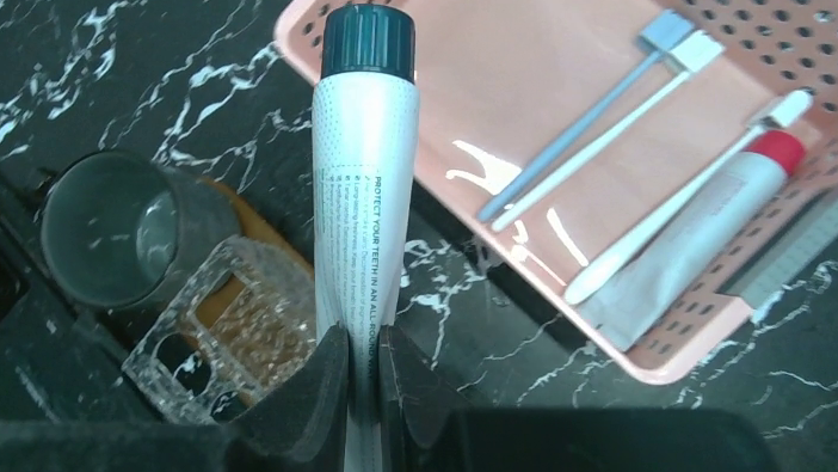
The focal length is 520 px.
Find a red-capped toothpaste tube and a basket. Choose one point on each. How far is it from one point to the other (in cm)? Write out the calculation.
Red-capped toothpaste tube: at (622, 310), depth ≈ 31.6 cm
Basket: at (528, 49), depth ≈ 35.6 cm
Offset in the image plane ≈ 18.2 cm
Depth offset = 35.6 - 31.6 = 4.0 cm
Total distance = √(offset in the image plane² + depth offset²) = √(18.2² + 4.0²) = 18.6 cm
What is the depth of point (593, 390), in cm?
34.2
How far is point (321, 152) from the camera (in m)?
0.139
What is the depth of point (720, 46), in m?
0.321
